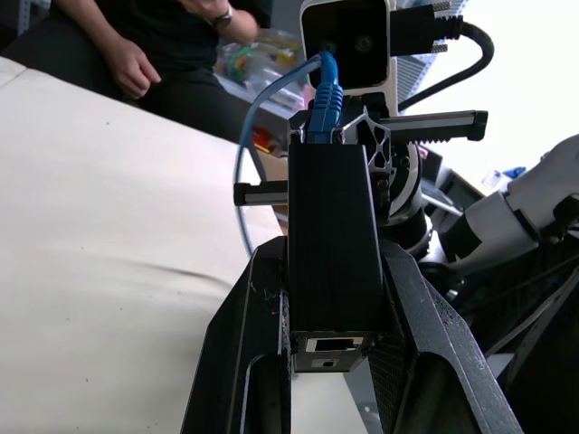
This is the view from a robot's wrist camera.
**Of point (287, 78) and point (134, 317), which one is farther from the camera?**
point (134, 317)

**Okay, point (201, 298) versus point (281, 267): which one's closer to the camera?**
point (281, 267)

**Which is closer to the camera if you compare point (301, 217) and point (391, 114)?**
point (301, 217)

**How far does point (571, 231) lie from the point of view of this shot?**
30.1 cm

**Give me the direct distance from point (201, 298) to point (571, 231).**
32.4 cm

